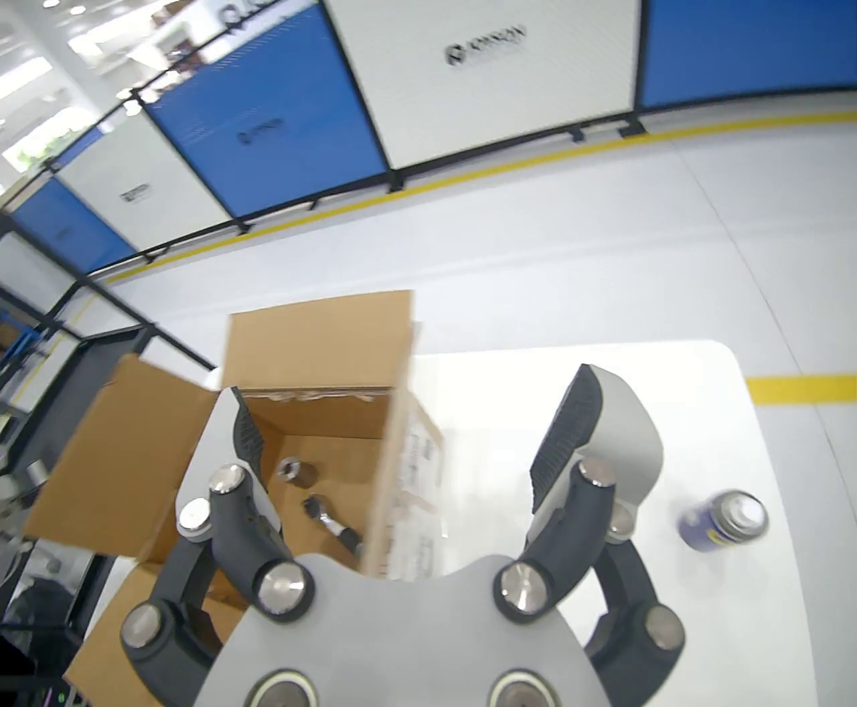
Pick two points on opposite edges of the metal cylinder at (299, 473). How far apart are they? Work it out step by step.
Physical span ≈ 6.3 cm
Edges: (278, 463), (316, 481)
Span in the image = √((316 − 278)² + (481 − 463)²) = 42 px
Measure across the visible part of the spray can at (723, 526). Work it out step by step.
Physical span ≈ 4.0 cm
Edges: (714, 497), (730, 545)
Span in the image = √((730 − 714)² + (545 − 497)²) = 51 px
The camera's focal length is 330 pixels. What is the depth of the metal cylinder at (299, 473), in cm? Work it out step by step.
Depth = focal length × physical span / span in the image = 330 × 6.3 / 42 = 49.5 cm
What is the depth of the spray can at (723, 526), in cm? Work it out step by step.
Depth = focal length × physical span / span in the image = 330 × 4.0 / 51 = 25.9 cm
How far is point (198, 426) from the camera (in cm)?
44.8
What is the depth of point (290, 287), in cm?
205.3
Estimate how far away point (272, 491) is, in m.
0.53
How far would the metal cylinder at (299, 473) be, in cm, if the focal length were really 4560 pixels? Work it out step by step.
Depth = focal length × physical span / span in the image = 4560 × 6.3 / 42 = 684.0 cm
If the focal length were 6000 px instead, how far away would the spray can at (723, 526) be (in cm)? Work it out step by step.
Depth = focal length × physical span / span in the image = 6000 × 4.0 / 51 = 470.6 cm
